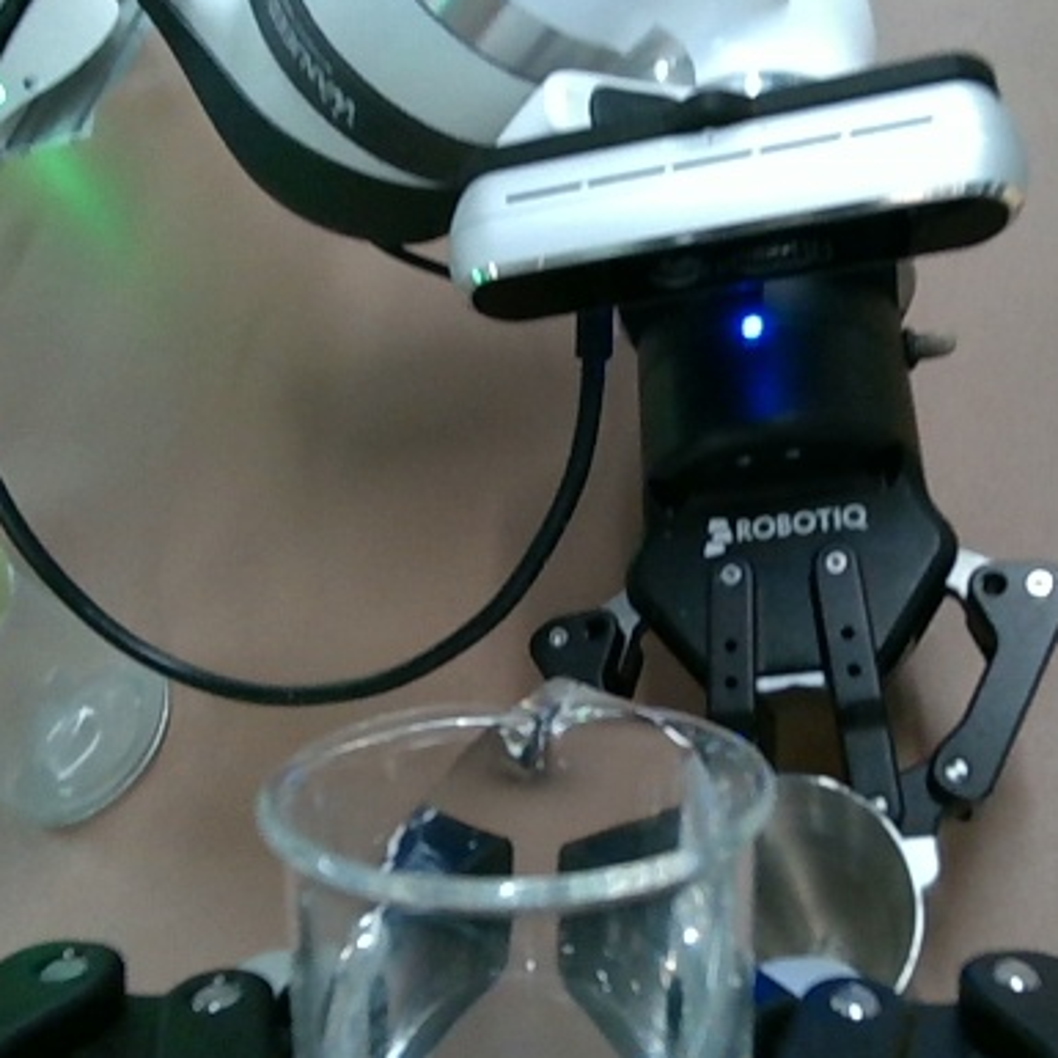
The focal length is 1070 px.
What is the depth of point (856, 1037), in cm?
10.5
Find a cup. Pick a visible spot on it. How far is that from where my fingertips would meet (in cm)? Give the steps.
Where the fingertips would meet: pixel (568, 903), depth ≈ 16.4 cm
Cup: pixel (526, 902), depth ≈ 9.5 cm
Ahead = object depth − fingertip depth = 9.5 − 16.4 = -6.9 cm
Right of the fingertips ≈ 0.1 cm
Down from the fingertips ≈ -2.5 cm
Straight-line distance = √(ahead² + right² + down²) = √((-6.9)² + 0.1² + (-2.5)²) = 7.3 cm
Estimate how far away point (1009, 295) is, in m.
0.395
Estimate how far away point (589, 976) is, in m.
0.099
